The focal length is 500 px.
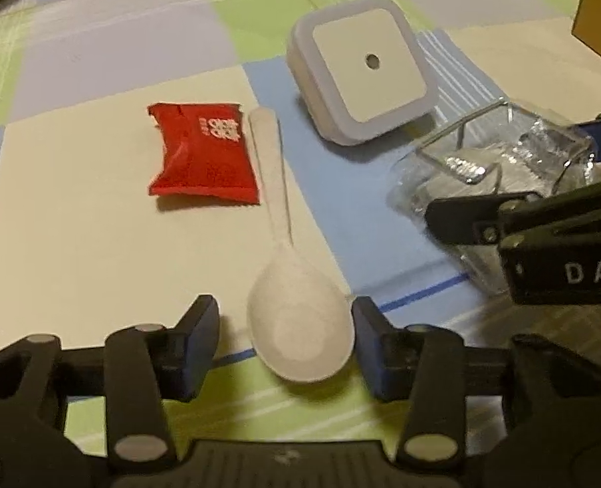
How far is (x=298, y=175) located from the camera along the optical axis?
225 millimetres

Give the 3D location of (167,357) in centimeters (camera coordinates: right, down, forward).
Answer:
(-2.9, 2.6, 10.6)

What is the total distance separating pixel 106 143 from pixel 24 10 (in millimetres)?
218

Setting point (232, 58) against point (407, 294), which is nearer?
point (407, 294)

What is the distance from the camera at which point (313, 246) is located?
20.1 centimetres

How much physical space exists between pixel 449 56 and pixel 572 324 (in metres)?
0.195

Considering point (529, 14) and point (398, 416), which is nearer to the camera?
point (398, 416)

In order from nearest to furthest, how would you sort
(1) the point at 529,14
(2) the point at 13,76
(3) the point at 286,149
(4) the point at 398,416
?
(4) the point at 398,416 → (3) the point at 286,149 → (2) the point at 13,76 → (1) the point at 529,14

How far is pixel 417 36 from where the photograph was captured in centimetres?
30.9

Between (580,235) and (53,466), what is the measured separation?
0.118 meters

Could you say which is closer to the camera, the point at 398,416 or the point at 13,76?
the point at 398,416

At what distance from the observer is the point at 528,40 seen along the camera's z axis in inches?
12.49

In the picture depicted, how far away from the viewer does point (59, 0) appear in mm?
347

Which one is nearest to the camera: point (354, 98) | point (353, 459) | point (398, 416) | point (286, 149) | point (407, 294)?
point (353, 459)

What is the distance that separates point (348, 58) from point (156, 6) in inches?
7.79

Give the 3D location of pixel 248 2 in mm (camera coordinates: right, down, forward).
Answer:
(-38, -178, 336)

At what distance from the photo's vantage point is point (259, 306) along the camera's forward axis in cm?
16.6

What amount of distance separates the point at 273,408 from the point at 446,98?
196 mm

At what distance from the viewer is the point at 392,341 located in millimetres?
114

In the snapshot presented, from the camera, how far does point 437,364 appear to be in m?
0.091

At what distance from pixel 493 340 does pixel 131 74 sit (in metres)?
0.244

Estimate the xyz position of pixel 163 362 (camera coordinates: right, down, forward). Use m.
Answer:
(-0.030, 0.026, 0.105)

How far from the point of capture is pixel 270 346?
16.0 centimetres
